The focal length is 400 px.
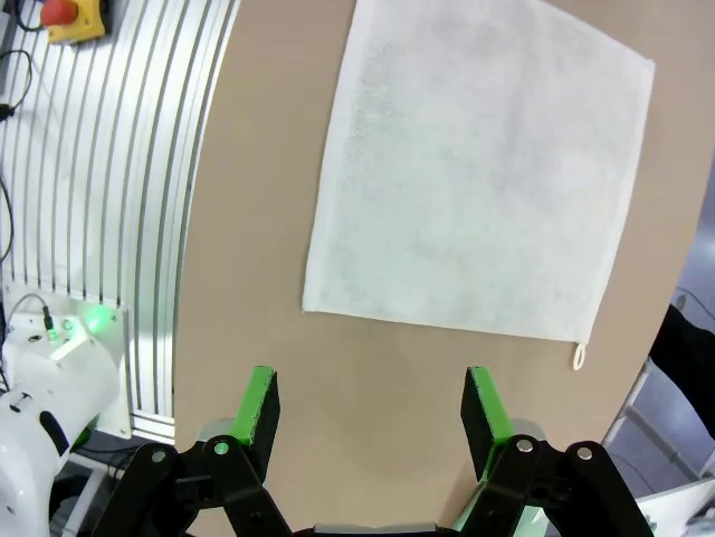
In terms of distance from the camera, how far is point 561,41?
324 millimetres

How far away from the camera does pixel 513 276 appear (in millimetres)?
397

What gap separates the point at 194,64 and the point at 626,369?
69.2 centimetres

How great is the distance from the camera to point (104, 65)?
403mm

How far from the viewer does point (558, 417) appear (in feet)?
1.548

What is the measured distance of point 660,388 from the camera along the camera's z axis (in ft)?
5.555

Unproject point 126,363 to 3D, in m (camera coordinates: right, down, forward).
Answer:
(-0.342, 0.128, 0.521)

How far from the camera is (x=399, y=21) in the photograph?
0.310 meters

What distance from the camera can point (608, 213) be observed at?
0.386 meters

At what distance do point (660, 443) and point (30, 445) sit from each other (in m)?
2.146

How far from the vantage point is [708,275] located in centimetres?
152.6

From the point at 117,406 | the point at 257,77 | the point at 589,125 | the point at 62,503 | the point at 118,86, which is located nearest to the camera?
the point at 257,77

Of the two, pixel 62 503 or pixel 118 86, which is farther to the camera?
pixel 62 503

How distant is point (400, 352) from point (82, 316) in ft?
1.472

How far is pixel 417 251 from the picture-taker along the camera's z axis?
378mm

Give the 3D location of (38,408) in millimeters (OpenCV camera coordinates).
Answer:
(-377, 156, 351)

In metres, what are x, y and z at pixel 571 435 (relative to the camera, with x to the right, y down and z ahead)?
(0.302, 0.226, 0.490)

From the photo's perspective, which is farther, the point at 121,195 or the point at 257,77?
the point at 121,195

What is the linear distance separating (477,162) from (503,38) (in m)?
0.127

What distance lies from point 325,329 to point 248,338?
0.077 meters

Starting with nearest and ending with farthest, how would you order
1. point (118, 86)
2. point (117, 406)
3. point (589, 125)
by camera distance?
1. point (589, 125)
2. point (118, 86)
3. point (117, 406)

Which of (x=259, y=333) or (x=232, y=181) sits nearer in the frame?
(x=232, y=181)

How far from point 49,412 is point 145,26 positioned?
1.610ft
